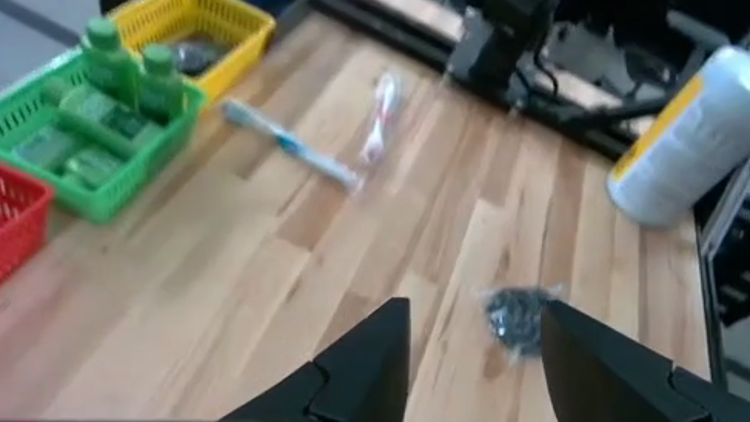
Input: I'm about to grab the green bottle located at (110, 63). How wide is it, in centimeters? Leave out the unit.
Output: 4
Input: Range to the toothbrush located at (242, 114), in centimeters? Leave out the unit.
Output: 53
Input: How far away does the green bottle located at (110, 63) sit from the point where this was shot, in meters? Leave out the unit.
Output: 0.42
